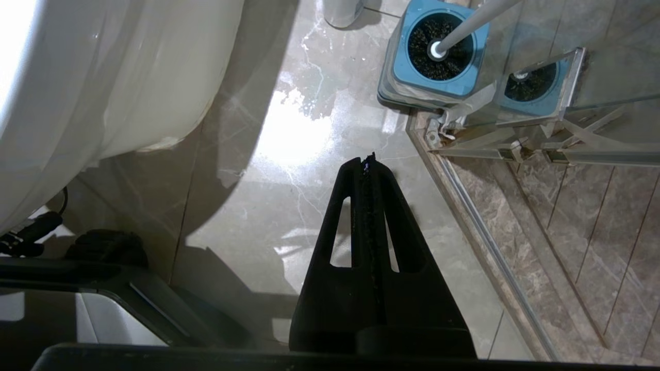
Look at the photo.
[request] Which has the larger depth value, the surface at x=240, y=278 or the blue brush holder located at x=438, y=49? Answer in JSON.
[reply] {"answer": "surface at x=240, y=278"}
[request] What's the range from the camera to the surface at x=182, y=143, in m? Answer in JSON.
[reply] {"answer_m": 0.552}
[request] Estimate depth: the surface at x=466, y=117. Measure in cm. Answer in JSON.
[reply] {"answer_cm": 40.8}
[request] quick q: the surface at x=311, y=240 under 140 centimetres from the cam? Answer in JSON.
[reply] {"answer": true}
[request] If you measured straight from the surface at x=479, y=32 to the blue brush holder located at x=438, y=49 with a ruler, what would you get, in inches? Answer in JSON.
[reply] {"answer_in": 1.9}
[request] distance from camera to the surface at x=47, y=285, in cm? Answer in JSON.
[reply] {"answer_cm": 33.6}
